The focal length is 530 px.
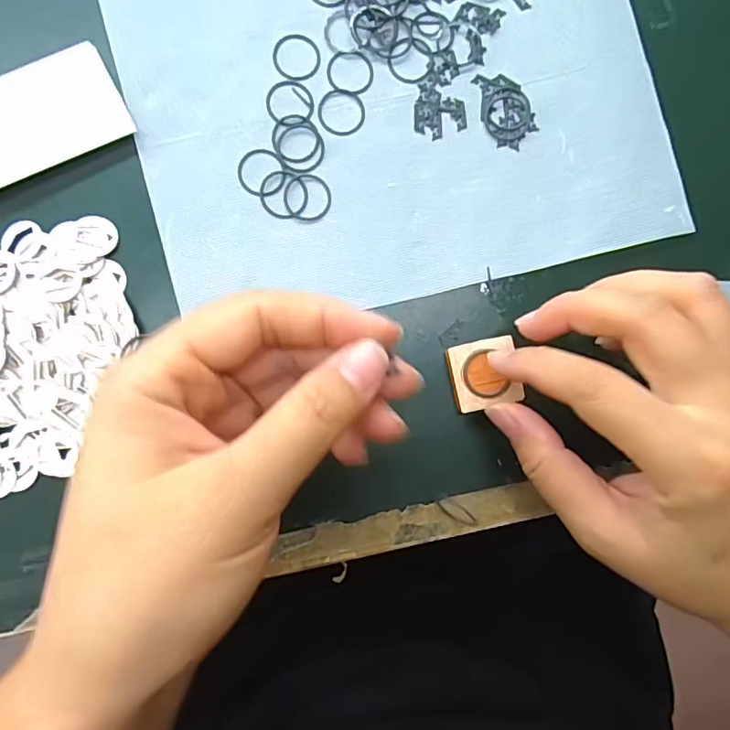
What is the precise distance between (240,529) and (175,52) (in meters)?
0.206

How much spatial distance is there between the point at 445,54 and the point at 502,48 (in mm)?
27

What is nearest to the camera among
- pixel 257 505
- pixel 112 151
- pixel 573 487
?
pixel 257 505

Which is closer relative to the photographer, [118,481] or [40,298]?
[118,481]

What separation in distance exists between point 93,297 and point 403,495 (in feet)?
0.503

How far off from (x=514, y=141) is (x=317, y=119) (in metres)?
0.090

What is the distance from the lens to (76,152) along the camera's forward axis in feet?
0.721

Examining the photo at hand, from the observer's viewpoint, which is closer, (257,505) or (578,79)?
(257,505)

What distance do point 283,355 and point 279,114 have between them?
0.395 ft

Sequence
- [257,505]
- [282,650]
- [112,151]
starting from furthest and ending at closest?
[282,650] → [112,151] → [257,505]

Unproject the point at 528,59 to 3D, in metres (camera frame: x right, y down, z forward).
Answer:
(0.075, -0.141, 0.243)

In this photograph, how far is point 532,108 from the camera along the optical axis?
0.241 metres

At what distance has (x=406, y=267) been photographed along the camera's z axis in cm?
23.1

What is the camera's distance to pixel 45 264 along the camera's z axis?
0.702ft

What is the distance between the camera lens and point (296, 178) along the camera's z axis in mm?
230

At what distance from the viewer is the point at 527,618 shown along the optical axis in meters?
0.325

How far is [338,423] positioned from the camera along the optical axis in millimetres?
147

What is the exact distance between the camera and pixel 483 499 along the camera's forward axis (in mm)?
232

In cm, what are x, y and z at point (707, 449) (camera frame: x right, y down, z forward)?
(10.3, 2.5, 15.8)

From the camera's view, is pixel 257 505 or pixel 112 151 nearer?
pixel 257 505

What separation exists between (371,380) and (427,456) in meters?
0.085

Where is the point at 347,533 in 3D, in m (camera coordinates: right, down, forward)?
(-0.008, 0.072, 0.226)

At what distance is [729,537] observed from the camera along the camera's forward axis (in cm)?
16.5
